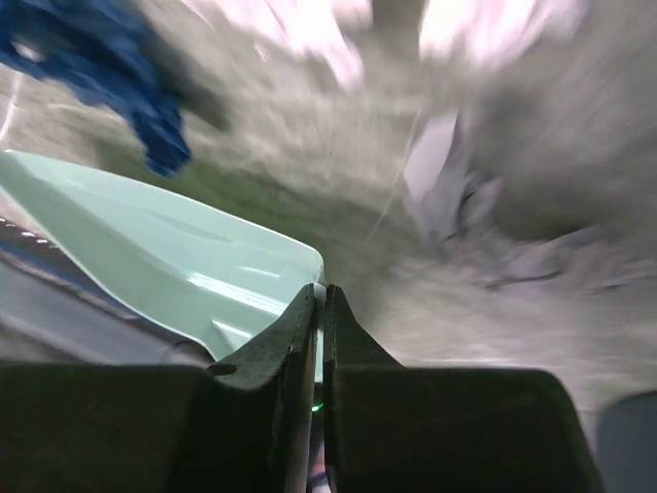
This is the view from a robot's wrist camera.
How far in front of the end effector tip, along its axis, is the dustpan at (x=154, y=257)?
0.035 m

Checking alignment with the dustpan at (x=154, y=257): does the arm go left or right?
Left

